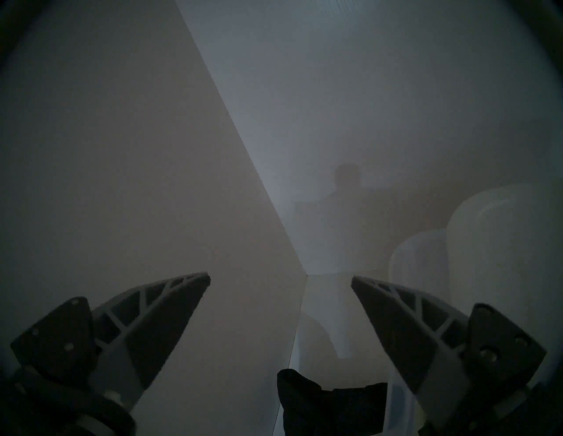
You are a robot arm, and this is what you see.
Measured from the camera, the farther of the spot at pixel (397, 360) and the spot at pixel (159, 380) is the spot at pixel (159, 380).
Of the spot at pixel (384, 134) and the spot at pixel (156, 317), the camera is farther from the spot at pixel (384, 134).
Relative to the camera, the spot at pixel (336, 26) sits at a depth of 21.2 centimeters.
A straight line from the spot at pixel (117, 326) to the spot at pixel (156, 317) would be 1.4 centimeters long.
